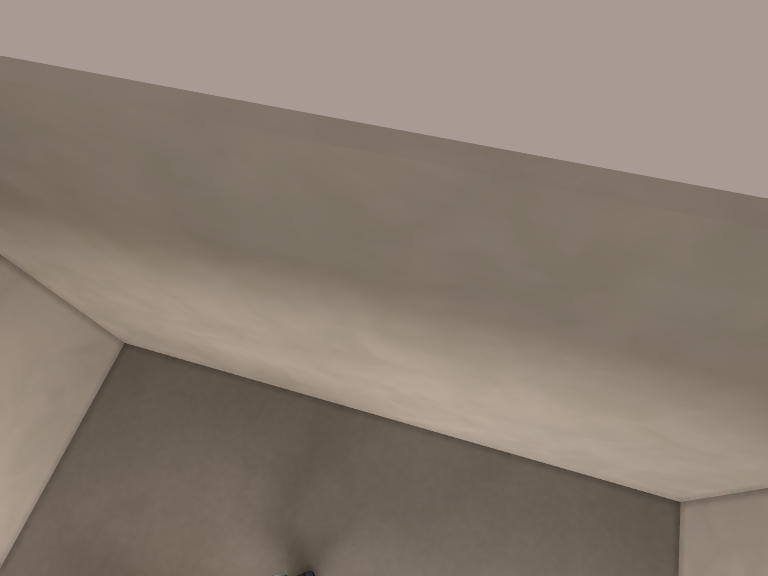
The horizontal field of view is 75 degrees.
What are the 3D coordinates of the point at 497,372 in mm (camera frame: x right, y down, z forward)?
(421, 313, 1870)

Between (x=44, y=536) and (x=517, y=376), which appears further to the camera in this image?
(x=44, y=536)

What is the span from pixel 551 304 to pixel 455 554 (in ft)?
6.718

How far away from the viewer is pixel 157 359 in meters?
3.384

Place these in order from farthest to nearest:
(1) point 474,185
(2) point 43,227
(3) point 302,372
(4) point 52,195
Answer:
(3) point 302,372
(2) point 43,227
(4) point 52,195
(1) point 474,185

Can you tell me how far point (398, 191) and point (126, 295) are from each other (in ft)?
6.036

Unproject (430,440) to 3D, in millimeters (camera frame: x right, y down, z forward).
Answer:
(283, 927, 3064)

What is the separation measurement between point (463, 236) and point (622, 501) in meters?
2.463

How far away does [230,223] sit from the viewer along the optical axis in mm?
1434

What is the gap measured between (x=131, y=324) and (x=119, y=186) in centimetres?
170.8

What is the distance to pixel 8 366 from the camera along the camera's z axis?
8.503 ft

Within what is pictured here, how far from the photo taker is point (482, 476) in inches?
116.46

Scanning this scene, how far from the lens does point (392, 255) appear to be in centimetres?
132.7

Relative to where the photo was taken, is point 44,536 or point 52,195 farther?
point 44,536

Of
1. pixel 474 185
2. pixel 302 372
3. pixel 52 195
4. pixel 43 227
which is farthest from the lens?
pixel 302 372

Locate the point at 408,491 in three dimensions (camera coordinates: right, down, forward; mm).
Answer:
(143, 1186, 2939)

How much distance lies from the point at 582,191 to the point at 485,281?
0.425 metres

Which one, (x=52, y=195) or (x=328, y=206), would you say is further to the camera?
(x=52, y=195)

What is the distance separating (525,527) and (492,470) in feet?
1.117

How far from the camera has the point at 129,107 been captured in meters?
1.091

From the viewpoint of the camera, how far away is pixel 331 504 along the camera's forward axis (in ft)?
9.599

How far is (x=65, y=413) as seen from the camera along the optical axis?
3063 millimetres

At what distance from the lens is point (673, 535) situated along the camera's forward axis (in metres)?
2.776
